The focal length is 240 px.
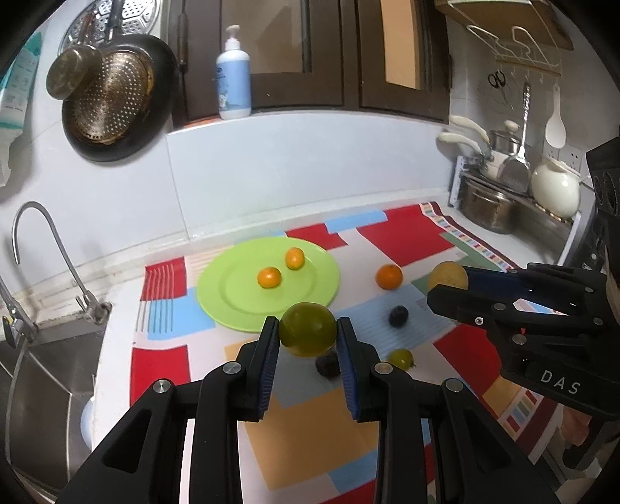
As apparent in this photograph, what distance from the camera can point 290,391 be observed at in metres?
0.226

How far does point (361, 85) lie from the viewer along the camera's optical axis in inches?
16.97

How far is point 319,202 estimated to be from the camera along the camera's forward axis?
489 millimetres

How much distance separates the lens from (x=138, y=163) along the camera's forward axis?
0.994 feet

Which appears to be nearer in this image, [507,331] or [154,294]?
[507,331]

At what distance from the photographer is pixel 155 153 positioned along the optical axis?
310 mm

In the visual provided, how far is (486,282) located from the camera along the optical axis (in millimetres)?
123

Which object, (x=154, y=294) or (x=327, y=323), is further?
(x=154, y=294)

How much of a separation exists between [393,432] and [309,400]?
0.194 meters

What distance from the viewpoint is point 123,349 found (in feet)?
0.833

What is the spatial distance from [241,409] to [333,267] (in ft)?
1.036

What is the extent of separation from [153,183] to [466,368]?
1.791 ft

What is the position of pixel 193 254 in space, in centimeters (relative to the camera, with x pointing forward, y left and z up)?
(41.8, 21.8, 1.7)

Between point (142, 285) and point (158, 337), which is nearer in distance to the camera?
point (158, 337)

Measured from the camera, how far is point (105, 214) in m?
0.316

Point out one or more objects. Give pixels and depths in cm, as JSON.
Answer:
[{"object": "green plate", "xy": [232, 302], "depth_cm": 32.8}, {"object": "green citrus", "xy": [307, 330], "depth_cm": 10.5}]

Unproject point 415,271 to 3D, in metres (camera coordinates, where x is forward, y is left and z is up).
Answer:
(0.385, -0.188, -0.014)

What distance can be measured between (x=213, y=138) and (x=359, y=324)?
0.369 metres
